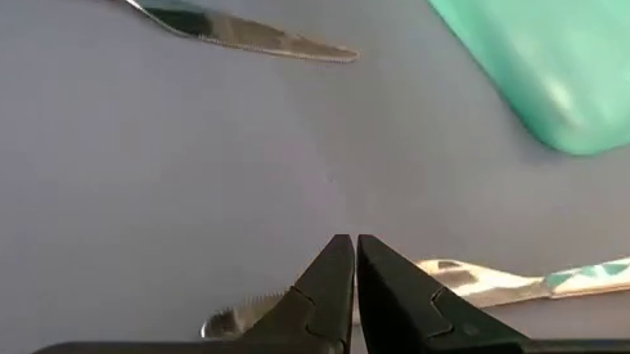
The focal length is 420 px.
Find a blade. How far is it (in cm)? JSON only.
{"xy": [198, 22], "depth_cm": 19.4}
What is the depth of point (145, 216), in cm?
13.6
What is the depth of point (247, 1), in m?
0.21
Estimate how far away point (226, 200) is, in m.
0.15
